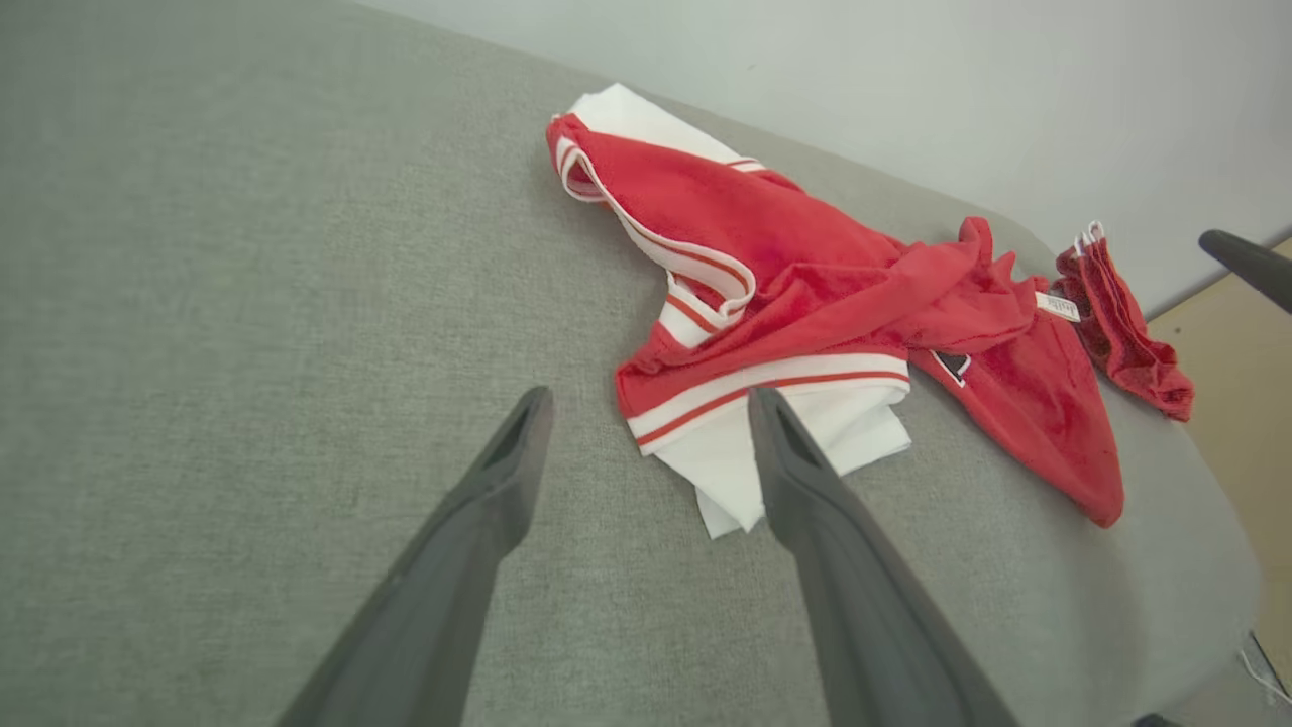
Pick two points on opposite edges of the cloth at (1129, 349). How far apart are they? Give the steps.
Real size ~ 16.4 cm
Edge pixels: (1071, 248), (1168, 416)
Apparent size = sqrt((1168 - 1071)**2 + (416 - 248)**2) = 194 px
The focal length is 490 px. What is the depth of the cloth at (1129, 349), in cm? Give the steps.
Distance from the camera = focal length * real size / apparent size = 490 * 16.4 / 194 = 41.4 cm
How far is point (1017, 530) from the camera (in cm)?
25.4
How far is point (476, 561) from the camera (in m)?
0.071
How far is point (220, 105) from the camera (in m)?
0.208
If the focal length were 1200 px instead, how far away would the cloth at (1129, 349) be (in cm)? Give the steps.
Distance from the camera = focal length * real size / apparent size = 1200 * 16.4 / 194 = 101.4 cm
